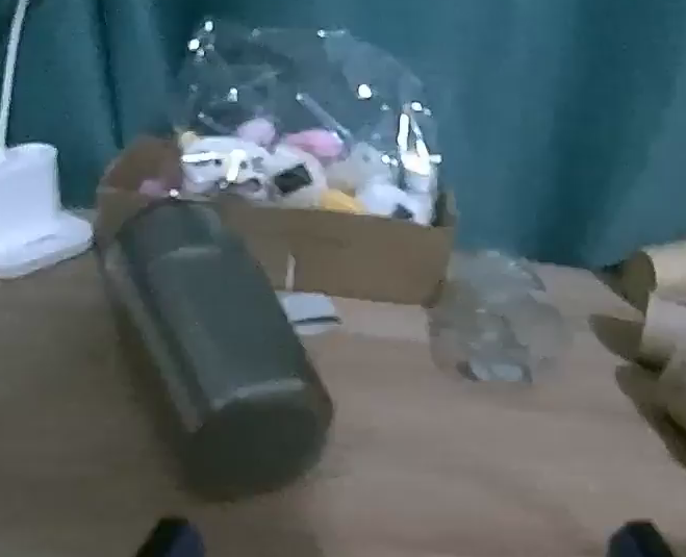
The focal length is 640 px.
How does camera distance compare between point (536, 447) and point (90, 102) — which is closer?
point (536, 447)

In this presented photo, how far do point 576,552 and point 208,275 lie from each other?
21.8 cm

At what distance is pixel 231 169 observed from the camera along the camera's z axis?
1.354ft

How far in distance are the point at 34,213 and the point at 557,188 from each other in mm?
452

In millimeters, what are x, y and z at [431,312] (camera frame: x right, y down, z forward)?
(63, 24, 457)

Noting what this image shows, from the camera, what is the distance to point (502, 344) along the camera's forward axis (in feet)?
1.261

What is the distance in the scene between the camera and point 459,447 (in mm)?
329

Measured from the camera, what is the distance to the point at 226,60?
0.456m

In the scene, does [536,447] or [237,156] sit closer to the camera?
[536,447]

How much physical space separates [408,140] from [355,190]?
2.46 inches

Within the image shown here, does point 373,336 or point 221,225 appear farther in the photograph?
point 373,336

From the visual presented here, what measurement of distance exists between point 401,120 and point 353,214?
98mm

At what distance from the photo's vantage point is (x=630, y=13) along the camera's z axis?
468 mm

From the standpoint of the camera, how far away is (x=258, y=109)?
45.7 centimetres

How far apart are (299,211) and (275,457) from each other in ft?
0.656

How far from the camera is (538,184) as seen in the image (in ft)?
1.855

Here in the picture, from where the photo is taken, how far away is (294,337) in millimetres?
290

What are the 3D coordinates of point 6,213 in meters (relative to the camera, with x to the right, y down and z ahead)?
(-0.264, -0.058, 0.453)

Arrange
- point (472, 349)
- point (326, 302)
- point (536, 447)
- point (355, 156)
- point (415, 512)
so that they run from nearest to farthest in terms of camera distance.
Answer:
1. point (415, 512)
2. point (536, 447)
3. point (472, 349)
4. point (326, 302)
5. point (355, 156)

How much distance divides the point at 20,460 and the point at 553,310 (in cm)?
31.5

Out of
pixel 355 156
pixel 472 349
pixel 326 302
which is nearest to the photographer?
pixel 472 349

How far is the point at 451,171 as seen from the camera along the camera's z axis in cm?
55.6

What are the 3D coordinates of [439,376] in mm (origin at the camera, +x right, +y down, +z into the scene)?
(60, 60, 388)
